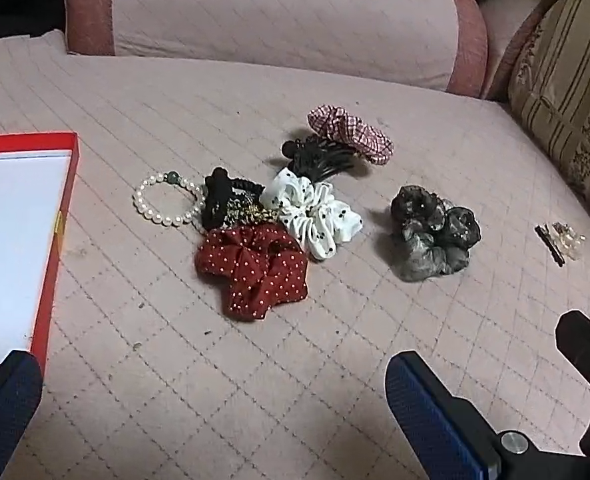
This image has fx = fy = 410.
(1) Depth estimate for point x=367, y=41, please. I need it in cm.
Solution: Around 65.4 cm.
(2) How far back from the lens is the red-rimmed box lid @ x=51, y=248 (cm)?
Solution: Around 27.2 cm.
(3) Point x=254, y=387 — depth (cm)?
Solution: Around 26.1 cm.
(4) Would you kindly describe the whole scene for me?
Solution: Several hair accessories, including fabric scrunchies and a beaded loop, are spread out on a pinkish quilted surface that looks like a sofa seat. A white object with a red rim sits at the left, and part of a striped cushion shows at the upper right. Dark gripper parts are visible along the bottom and right edges.
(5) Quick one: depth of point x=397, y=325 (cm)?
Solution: Around 32.6 cm.
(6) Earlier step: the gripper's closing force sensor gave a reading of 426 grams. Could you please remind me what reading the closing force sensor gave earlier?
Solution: The closing force sensor gave a reading of 426 grams.
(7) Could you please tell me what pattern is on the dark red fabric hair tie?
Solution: Small white polka dots
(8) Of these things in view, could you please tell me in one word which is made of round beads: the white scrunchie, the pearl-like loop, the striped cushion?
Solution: Loop
